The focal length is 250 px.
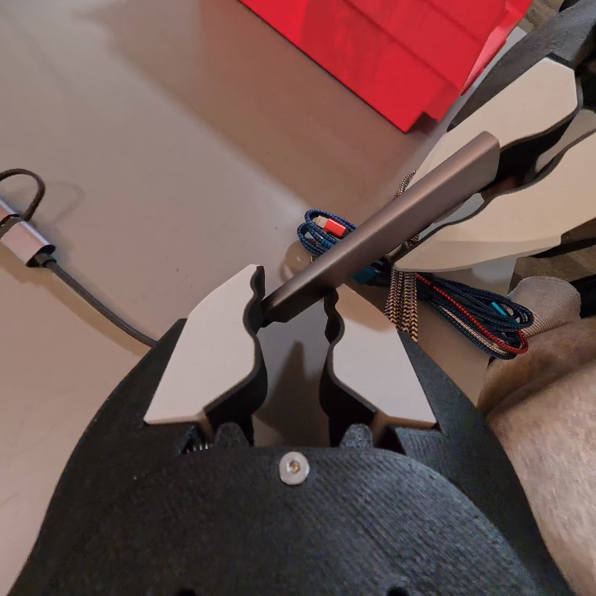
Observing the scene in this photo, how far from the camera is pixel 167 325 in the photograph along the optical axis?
14.3cm

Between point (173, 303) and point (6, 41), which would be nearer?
point (173, 303)

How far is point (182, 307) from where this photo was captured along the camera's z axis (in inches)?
5.83

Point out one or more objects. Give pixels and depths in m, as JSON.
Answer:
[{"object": "small grey adapter", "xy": [25, 238], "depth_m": 0.131}, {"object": "tabletop", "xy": [135, 135], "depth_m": 0.175}, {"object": "red box", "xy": [380, 55], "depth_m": 0.207}, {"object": "grey slim hub", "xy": [380, 225], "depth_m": 0.093}]

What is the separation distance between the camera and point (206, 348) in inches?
3.28

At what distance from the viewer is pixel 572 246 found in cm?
11.1

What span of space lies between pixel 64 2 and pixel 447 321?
1.265ft

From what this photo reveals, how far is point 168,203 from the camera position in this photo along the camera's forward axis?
0.166m

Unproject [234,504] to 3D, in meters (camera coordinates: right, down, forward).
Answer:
(-0.011, 0.037, 0.045)

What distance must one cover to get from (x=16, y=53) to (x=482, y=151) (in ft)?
0.965

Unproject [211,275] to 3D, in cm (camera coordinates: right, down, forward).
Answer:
(-5.5, -1.4, 15.8)

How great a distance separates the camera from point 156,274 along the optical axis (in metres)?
0.150

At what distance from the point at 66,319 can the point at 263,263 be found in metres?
0.111

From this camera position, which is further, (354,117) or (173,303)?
(354,117)

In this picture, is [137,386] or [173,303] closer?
[137,386]

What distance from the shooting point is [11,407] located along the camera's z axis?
11.6 centimetres

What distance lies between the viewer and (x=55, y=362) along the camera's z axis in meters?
0.125

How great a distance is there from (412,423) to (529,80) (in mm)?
139
